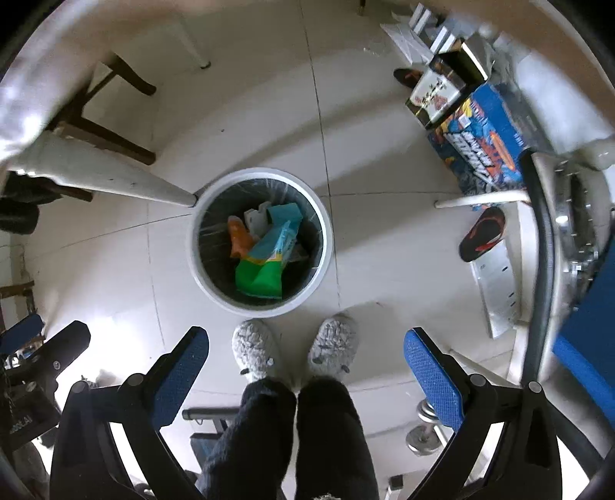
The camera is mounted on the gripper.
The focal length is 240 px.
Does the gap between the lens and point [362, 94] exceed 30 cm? Yes.
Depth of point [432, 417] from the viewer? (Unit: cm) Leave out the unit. 53.3
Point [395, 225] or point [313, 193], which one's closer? point [313, 193]
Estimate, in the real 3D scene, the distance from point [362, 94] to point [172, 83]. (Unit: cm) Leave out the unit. 71.0
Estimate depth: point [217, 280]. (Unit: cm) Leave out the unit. 39.8
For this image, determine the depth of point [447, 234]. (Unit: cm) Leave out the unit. 60.4
